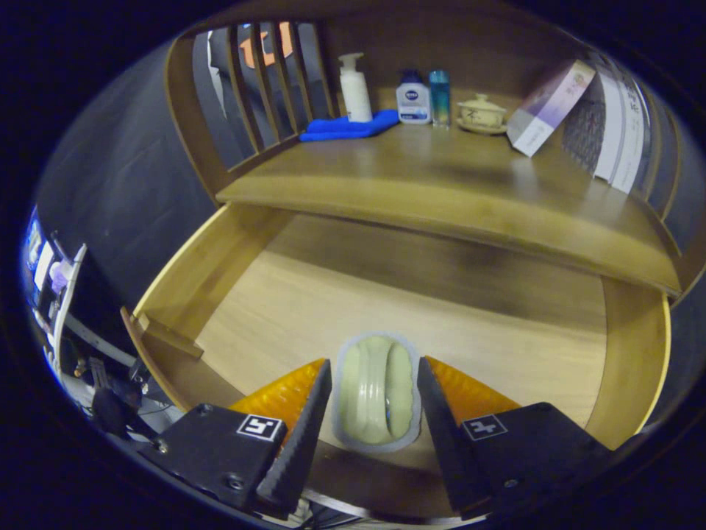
- Could you estimate how far pixel (202, 207) is from the camera?
A. 35 inches
B. 23 inches
- A
- Of pixel (468, 346) and the white lotion bottle at (413, 97), which one is farther from the camera?
A. the white lotion bottle at (413, 97)
B. pixel (468, 346)
- A
- Looking at this photo, is pixel (490, 153) or pixel (534, 334) farther from where the picture was taken?
A. pixel (490, 153)
B. pixel (534, 334)
- A
- Judge whether pixel (219, 217) lies more than 20 inches away from the camera.
A. No
B. Yes
- A
- Please identify which of pixel (349, 196) and pixel (446, 261) is nearest the camera.
A. pixel (446, 261)
B. pixel (349, 196)
- B
